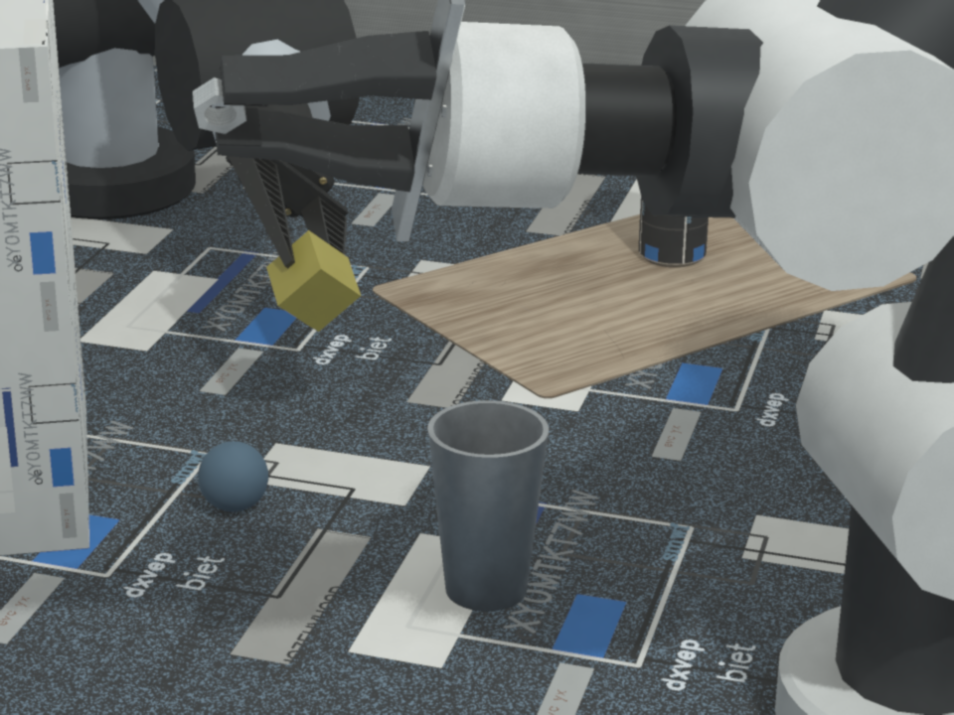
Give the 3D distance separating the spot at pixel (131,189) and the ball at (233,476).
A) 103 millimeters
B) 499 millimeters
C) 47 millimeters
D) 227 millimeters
B)

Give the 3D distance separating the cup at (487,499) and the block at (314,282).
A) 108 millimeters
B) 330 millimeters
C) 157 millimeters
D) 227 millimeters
D)

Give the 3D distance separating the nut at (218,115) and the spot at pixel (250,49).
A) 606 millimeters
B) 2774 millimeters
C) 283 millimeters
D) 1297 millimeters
A)

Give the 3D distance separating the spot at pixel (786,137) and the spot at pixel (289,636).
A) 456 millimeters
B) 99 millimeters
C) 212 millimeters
A)

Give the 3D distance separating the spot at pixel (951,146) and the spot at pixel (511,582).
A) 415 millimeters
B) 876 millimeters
A)

